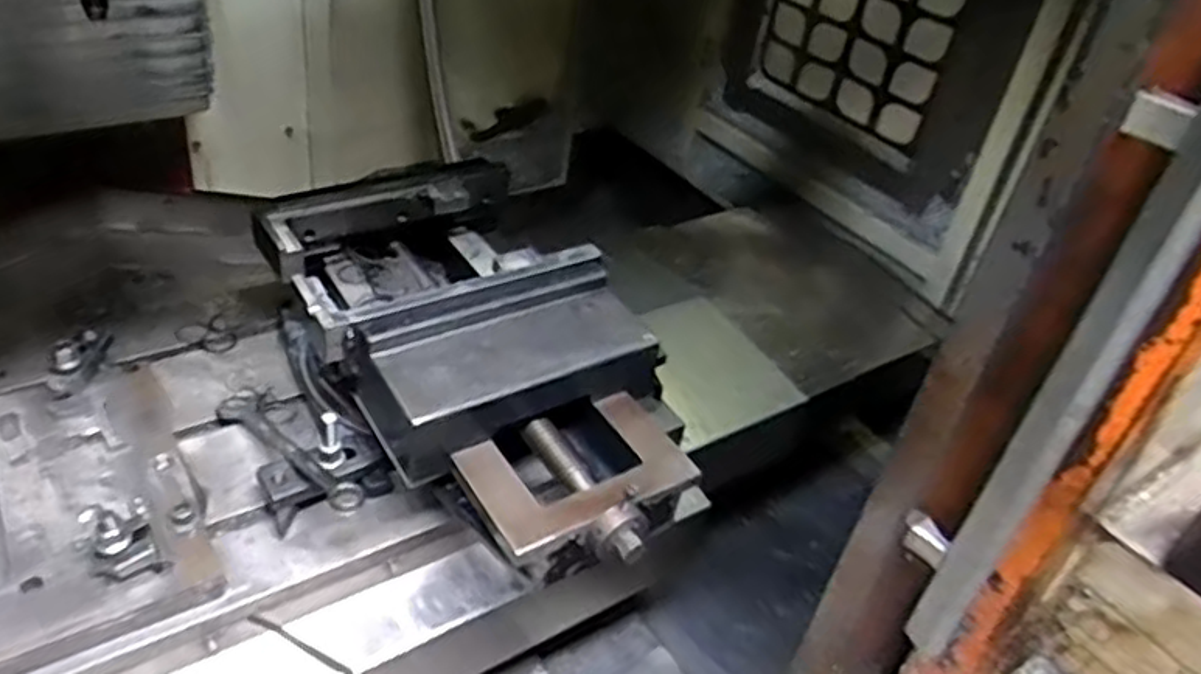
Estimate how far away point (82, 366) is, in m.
0.999
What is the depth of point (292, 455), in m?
0.952
